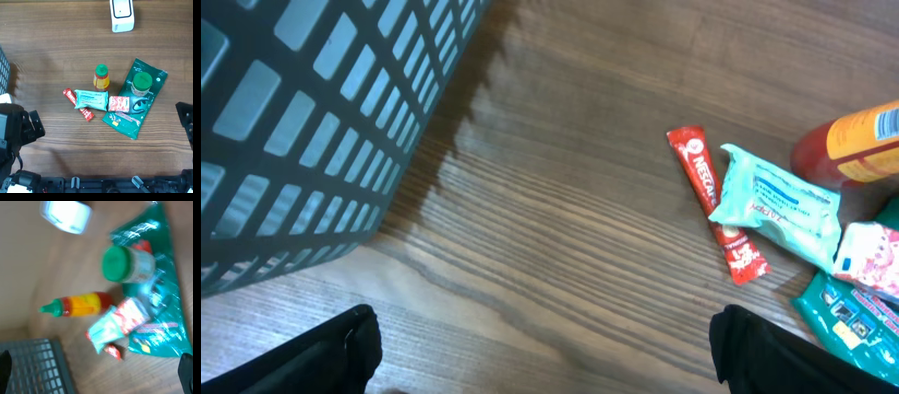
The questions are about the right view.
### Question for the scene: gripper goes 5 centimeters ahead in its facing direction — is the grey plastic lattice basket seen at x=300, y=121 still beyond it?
yes

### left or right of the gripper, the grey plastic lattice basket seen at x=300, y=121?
My answer: left.

